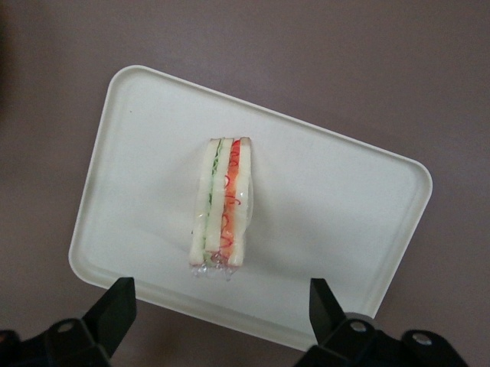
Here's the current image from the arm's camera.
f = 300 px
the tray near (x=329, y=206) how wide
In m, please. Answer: 0.27
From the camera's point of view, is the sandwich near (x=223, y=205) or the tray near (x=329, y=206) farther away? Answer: tray
